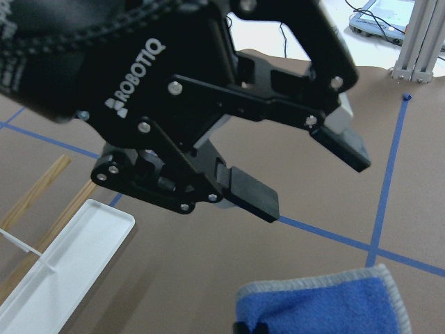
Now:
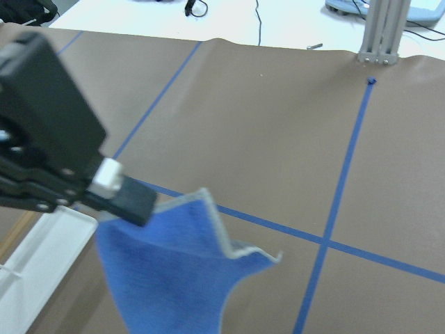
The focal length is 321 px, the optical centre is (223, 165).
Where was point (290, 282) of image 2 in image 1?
hidden
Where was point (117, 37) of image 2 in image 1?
hidden
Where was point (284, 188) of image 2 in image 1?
[327, 195]
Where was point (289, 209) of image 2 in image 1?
[334, 216]
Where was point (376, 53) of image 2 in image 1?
[411, 71]
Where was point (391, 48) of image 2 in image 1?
[426, 67]
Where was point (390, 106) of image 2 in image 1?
[427, 121]
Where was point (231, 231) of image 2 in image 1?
[276, 235]
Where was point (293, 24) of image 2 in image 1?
hidden
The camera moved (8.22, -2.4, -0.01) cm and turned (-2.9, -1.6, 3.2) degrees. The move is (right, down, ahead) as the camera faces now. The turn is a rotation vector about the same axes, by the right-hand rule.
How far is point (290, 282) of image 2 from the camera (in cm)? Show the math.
Match in image 1: hidden, so can't triangulate
Depth ~ 41.1 cm
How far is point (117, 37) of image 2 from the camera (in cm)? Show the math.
Match in image 1: hidden, so can't triangulate
Depth ~ 87.1 cm
